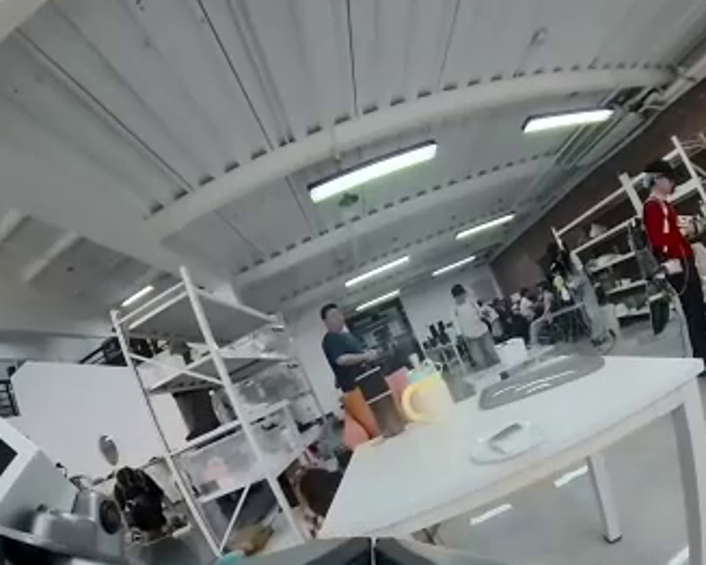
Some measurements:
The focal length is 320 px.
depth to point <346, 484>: 0.7 m
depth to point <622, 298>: 4.1 m
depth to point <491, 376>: 3.0 m
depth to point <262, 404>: 2.4 m
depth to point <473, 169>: 4.4 m
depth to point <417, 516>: 0.4 m
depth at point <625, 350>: 2.9 m
